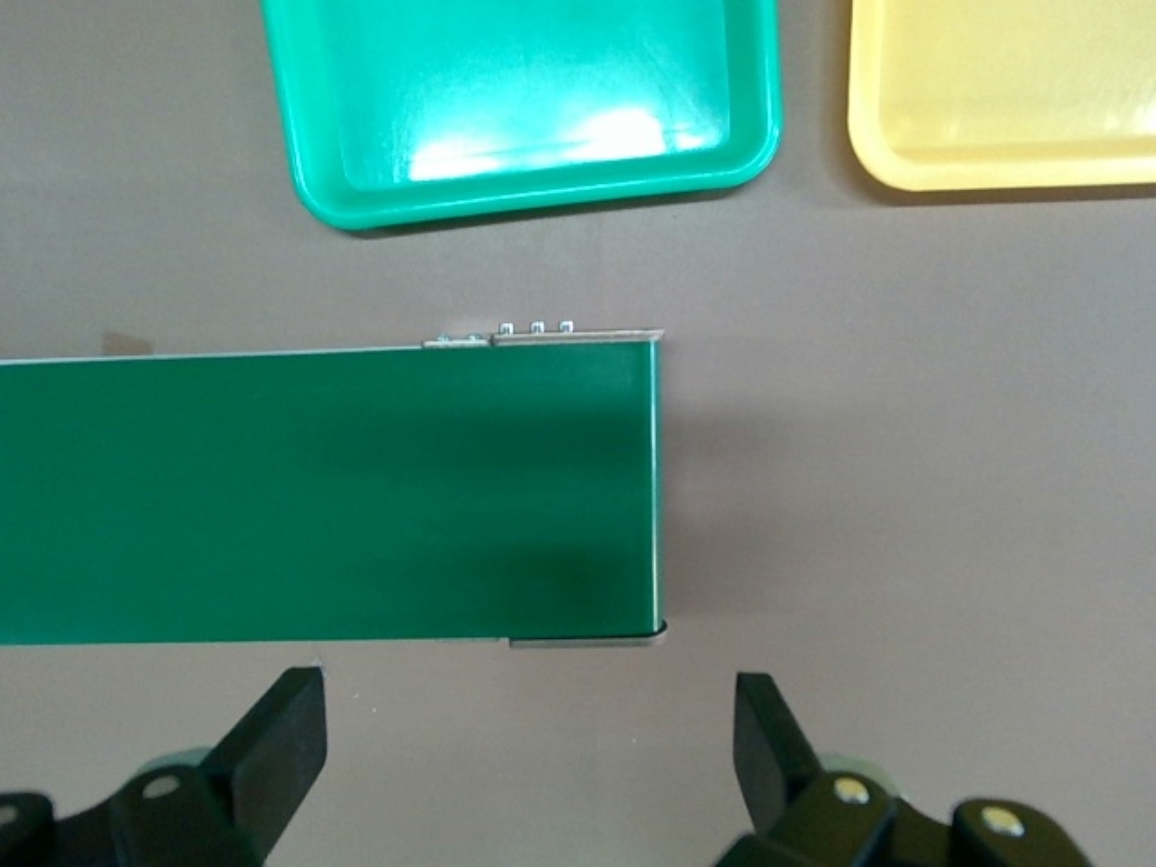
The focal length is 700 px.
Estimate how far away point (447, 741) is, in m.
0.452
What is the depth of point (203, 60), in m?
0.372
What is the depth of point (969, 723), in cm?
44.1
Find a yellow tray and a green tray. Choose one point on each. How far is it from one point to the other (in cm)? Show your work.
Yellow tray: at (978, 94), depth ≈ 36.4 cm
Green tray: at (430, 109), depth ≈ 37.4 cm
Gap in the image plane ≈ 29.0 cm
Depth gap = 37.4 - 36.4 = 1.0 cm
Total distance = sqrt(gap in the image plane^2 + depth gap^2) = sqrt(29.0^2 + 1.0^2) = 29.0 cm
